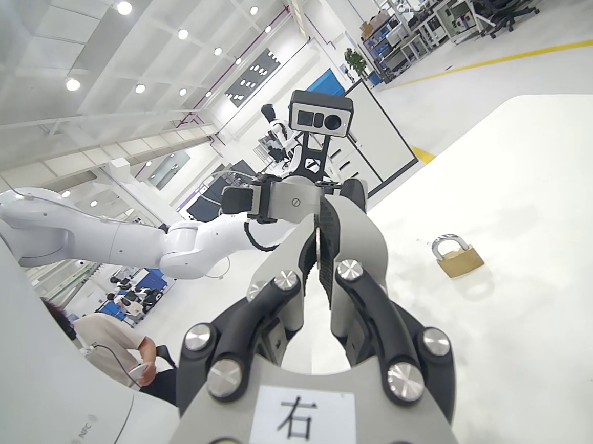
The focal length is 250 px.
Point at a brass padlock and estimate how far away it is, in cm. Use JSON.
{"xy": [463, 259], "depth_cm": 28.9}
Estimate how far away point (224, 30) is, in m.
4.554
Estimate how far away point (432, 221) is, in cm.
40.6
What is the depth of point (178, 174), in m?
5.516
